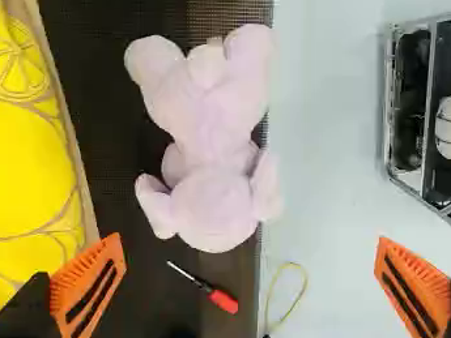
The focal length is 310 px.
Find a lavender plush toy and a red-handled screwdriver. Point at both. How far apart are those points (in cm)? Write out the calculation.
Lavender plush toy: at (204, 98), depth ≈ 34.2 cm
Red-handled screwdriver: at (218, 298), depth ≈ 59.7 cm
Gap across the image ≈ 31.8 cm
Depth gap = 59.7 − 34.2 = 25.5 cm
Straight-line distance = √(gap across the image² + depth gap²) = √(31.8² + 25.5²) = 40.8 cm
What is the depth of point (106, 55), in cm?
44.1
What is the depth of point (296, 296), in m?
1.425
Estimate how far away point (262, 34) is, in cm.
40.4
